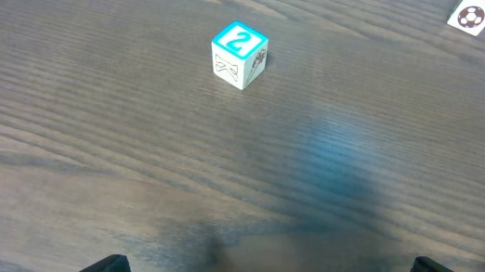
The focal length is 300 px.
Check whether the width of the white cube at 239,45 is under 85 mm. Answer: Yes
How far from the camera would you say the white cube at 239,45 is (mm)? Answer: 206
